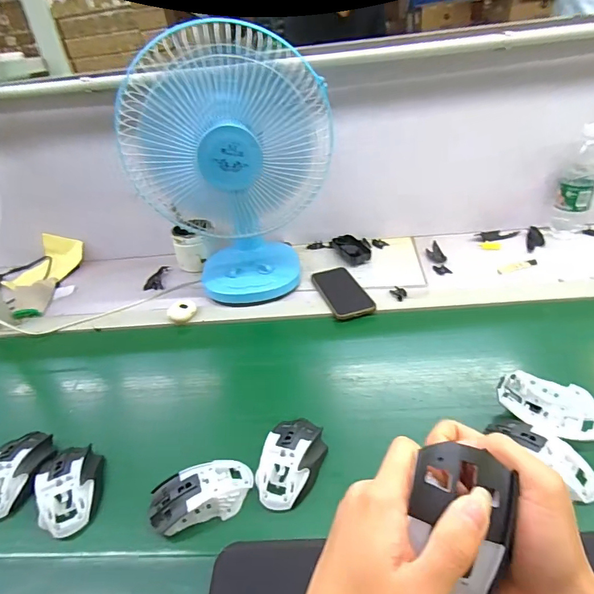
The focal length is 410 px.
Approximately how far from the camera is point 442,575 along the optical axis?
193mm

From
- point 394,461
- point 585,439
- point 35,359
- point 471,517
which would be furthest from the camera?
point 35,359

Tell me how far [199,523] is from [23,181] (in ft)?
2.807

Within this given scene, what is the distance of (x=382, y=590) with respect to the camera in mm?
200

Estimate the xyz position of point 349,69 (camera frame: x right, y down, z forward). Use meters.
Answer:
(0.108, -0.467, 0.845)

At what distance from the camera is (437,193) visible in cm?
94.5

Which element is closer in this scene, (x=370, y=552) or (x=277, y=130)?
(x=370, y=552)

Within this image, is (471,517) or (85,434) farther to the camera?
(85,434)

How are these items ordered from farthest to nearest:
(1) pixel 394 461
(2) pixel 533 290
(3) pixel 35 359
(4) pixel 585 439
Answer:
(3) pixel 35 359 > (2) pixel 533 290 > (4) pixel 585 439 > (1) pixel 394 461

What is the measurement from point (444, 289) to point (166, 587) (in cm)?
61.4

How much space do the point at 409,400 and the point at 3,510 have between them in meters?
0.518

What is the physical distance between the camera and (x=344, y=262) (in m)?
0.874

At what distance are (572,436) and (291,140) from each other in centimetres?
54.4

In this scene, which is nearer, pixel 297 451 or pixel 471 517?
pixel 471 517

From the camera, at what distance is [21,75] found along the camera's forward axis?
0.961 meters

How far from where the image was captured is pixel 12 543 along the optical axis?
0.495 meters

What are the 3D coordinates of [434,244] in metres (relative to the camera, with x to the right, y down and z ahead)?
(0.302, -0.114, 0.905)

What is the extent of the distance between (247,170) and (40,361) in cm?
60.3

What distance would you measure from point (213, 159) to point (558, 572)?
1.936 ft

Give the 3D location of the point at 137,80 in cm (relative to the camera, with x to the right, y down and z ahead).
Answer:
(-21.8, -29.6, 56.3)

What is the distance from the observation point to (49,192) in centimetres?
97.9

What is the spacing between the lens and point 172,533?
0.446 meters

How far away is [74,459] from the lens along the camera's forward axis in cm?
50.3
